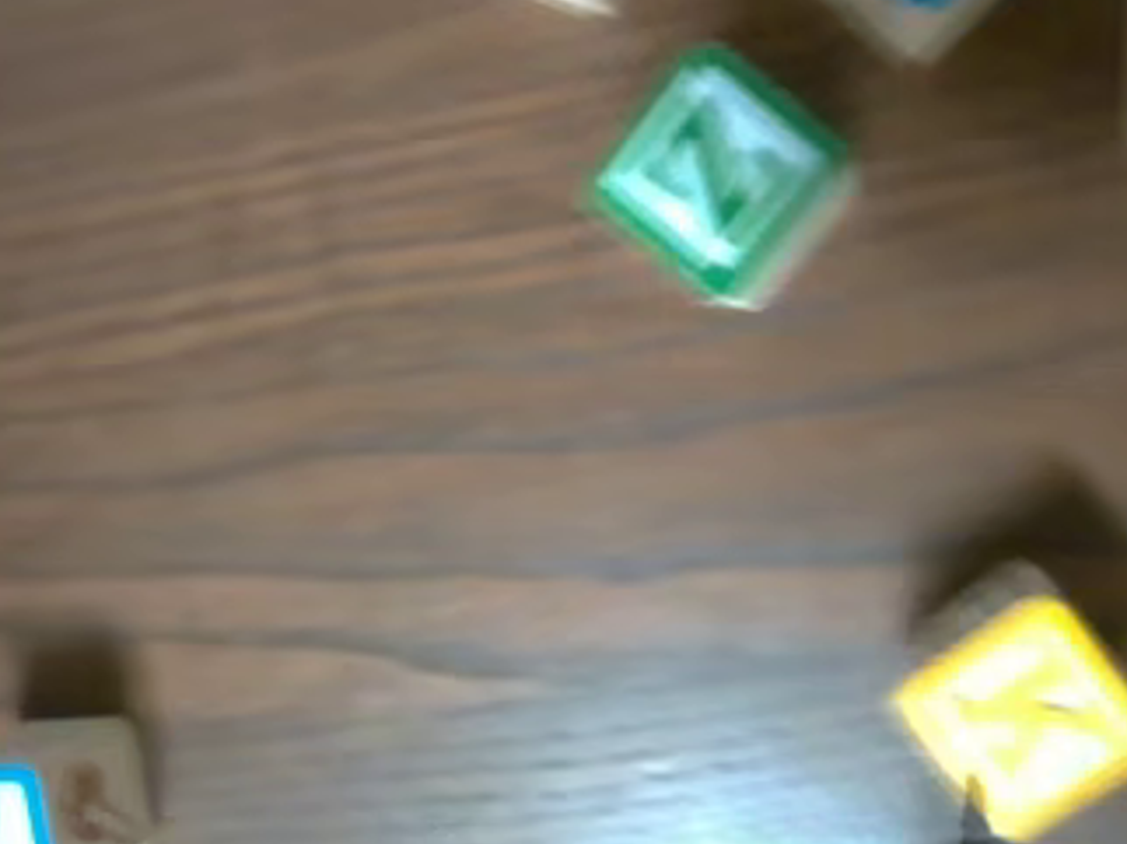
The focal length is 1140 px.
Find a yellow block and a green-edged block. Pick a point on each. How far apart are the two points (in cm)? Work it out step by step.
Yellow block: pixel (1023, 716), depth ≈ 17.8 cm
Green-edged block: pixel (722, 183), depth ≈ 17.3 cm
Gap in the image plane ≈ 9.4 cm
Depth gap = 17.8 - 17.3 = 0.5 cm
Distance = sqrt(gap in the image plane^2 + depth gap^2) = sqrt(9.4^2 + 0.5^2) = 9.4 cm
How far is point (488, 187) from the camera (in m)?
0.210
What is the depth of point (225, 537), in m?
0.231
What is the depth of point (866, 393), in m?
0.204
